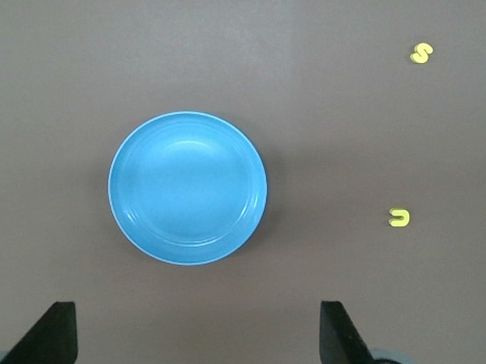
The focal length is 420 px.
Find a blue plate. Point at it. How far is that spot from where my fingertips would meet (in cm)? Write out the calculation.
Where the fingertips would meet: pixel (199, 310), depth ~ 16.4 cm
Blue plate: pixel (188, 188), depth ~ 53.8 cm
Ahead = object depth - fingertip depth = 53.8 - 16.4 = 37.4 cm
Right of the fingertips ~ -3.8 cm
Down from the fingertips ~ -1.8 cm
Straight-line distance = sqrt(ahead**2 + right**2 + down**2) = sqrt(37.4**2 + (-3.8)**2 + (-1.8)**2) = 37.6 cm
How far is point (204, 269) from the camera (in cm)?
56.2
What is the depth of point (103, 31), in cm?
51.3
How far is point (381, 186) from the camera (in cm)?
54.4
